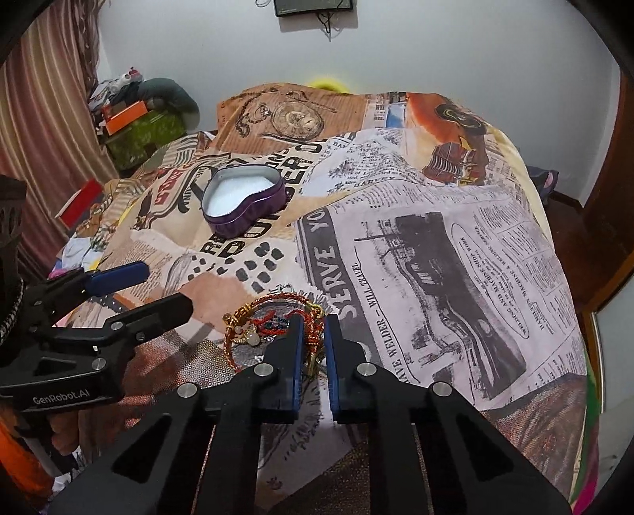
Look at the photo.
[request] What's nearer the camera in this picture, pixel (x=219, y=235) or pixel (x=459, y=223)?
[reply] pixel (x=459, y=223)
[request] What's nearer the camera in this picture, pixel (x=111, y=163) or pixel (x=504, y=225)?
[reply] pixel (x=504, y=225)
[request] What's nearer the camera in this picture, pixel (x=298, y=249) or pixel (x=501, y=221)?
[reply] pixel (x=298, y=249)
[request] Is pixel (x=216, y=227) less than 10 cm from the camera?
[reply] nope
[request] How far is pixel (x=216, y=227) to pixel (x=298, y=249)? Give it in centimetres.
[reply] 11.8 cm
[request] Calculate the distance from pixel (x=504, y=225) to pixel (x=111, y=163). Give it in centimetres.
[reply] 201.9 cm
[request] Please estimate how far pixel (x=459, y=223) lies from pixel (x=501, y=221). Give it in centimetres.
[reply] 7.4 cm
